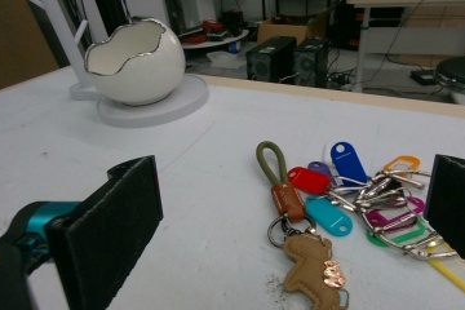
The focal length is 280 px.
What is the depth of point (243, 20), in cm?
312.2
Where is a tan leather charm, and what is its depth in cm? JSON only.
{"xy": [306, 248], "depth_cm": 19.7}
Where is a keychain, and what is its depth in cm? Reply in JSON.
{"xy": [314, 278], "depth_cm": 18.2}
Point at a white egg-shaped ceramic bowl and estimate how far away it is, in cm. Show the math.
Location: (136, 61)
Edges: (97, 88), (179, 41)
Size in the image = √((179 − 97)² + (88 − 41)²) = 95 px
True size ≈ 12.5 cm
Distance from the camera = focal length × true size ÷ size in the image = 280 × 12.5 ÷ 95 = 36.8 cm
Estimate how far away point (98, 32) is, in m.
1.462
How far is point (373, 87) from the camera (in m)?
1.946
